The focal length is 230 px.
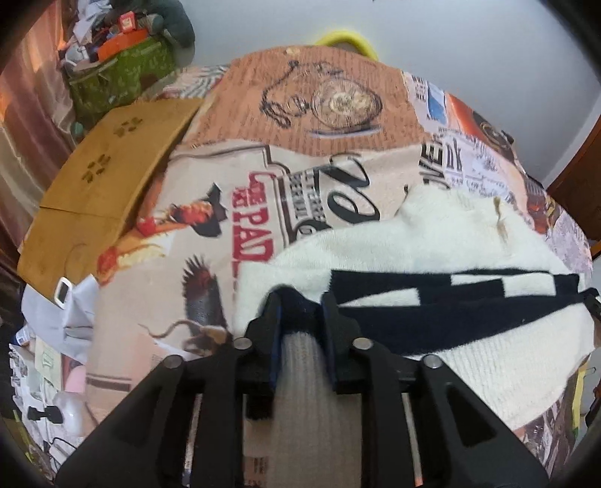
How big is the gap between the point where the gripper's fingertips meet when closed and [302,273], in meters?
0.035

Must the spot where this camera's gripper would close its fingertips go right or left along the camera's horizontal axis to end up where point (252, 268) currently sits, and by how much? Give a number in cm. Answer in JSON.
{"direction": "left", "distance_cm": 3.6}

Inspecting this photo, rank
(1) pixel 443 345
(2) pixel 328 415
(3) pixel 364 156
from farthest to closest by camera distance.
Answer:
1. (3) pixel 364 156
2. (1) pixel 443 345
3. (2) pixel 328 415

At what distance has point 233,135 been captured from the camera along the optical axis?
0.309 m

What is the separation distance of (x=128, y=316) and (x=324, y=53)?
1.996 feet

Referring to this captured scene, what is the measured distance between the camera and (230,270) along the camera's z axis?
186 mm

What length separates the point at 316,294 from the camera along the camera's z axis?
0.154 meters

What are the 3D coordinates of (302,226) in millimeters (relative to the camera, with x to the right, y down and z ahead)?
(1, -16, 230)

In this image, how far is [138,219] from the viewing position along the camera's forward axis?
0.294m

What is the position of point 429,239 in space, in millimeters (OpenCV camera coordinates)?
(113, -2, 181)

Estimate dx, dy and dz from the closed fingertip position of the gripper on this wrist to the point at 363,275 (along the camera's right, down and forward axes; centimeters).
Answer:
(4.5, -1.1, 3.0)

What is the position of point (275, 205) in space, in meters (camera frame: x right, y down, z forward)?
(-0.026, -0.038, 0.241)

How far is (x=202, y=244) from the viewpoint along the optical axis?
0.644ft

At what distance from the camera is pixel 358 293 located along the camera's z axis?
0.496 feet

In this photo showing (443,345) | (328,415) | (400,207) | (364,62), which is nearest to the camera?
(328,415)

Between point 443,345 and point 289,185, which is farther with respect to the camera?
point 289,185

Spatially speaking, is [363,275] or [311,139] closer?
[363,275]

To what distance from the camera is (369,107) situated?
1.157 ft

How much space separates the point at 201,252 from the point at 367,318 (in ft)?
0.483

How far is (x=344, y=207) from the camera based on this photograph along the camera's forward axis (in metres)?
0.242

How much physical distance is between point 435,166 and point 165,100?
61.0 cm

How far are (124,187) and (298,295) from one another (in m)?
0.351

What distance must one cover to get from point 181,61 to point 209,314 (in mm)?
1567

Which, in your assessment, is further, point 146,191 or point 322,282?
point 146,191

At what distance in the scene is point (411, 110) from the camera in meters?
0.378

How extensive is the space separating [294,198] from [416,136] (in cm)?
26.2

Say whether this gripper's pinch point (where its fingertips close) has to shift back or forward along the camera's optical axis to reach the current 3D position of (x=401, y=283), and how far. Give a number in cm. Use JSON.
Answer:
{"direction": "forward", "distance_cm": 2.7}
